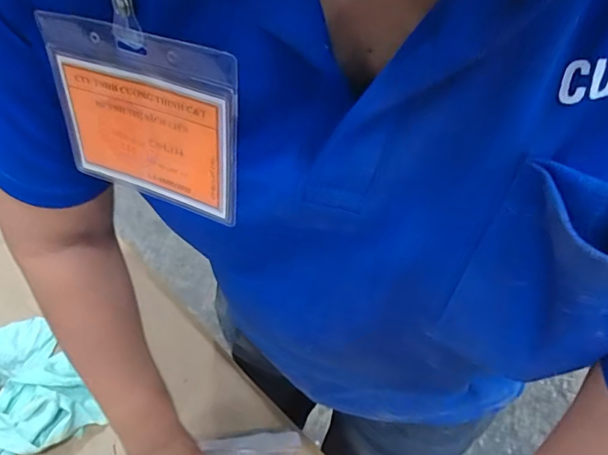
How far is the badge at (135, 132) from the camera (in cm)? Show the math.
Opposite edges: (36, 11), (232, 224)
Physical span ≈ 13.4 cm
Span in the image = √((232 − 36)² + (224 − 11)²) = 289 px
Focal length ≈ 460 px
Distance = focal length × physical span ÷ span in the image = 460 × 13.4 ÷ 289 = 21.3 cm
